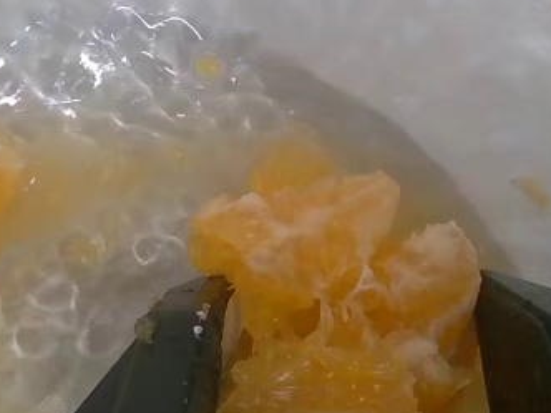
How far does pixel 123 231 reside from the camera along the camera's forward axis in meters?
0.111

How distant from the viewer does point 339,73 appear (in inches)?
4.76

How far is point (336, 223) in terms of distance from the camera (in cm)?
9.7

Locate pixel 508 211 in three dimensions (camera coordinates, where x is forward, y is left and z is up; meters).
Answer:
(0.110, -0.040, -0.001)

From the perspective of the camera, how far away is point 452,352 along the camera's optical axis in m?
0.096

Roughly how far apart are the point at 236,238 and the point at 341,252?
0.053 feet

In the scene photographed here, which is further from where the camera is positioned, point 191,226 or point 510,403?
point 191,226

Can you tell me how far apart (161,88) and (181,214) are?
0.026m

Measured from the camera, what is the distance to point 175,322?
84 mm

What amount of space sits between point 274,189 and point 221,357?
33 mm

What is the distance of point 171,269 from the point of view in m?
0.108

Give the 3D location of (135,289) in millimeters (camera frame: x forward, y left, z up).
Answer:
(108, 23, -14)

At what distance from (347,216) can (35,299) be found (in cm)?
5.4

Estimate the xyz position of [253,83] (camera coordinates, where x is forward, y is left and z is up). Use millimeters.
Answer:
(122, 4, 22)

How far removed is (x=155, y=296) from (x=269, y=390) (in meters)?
0.033

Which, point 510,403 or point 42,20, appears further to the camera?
point 42,20

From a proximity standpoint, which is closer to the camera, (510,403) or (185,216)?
(510,403)

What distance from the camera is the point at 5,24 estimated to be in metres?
0.126

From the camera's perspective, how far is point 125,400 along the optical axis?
0.069 meters

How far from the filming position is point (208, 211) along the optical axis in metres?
0.108

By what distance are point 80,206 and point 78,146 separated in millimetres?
11
